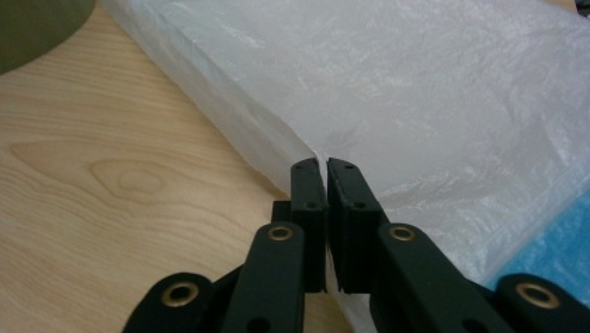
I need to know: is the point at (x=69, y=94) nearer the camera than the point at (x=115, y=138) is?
No
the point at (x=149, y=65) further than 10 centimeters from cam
Yes
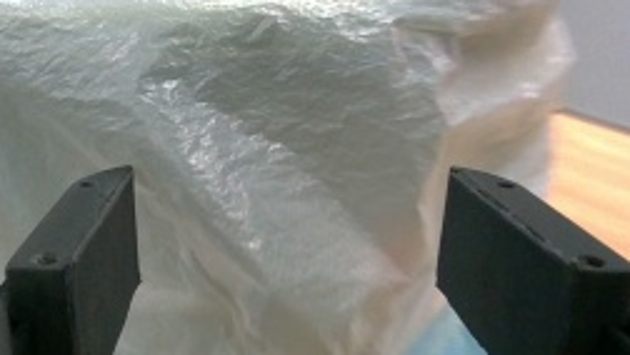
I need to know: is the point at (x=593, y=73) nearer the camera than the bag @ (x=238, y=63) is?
No
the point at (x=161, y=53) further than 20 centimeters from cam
No
